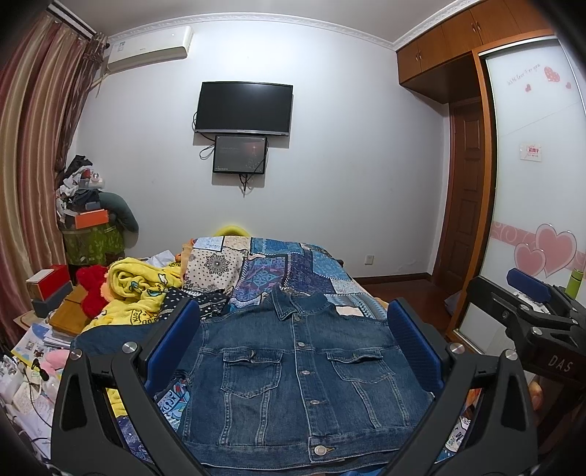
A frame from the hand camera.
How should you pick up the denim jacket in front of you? Grip a thick part such as the collar and lift slowly, so the fabric doesn't drag other things along with it.
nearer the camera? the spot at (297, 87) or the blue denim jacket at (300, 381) blue denim jacket at (300, 381)
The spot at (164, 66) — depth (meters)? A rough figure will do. 1.3
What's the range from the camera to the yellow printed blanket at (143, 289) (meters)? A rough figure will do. 0.6
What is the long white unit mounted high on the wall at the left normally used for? It is an air conditioner, used to cool the air in a room.
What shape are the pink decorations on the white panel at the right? Heart-shaped
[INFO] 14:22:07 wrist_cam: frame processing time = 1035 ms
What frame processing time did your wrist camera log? 1035 ms
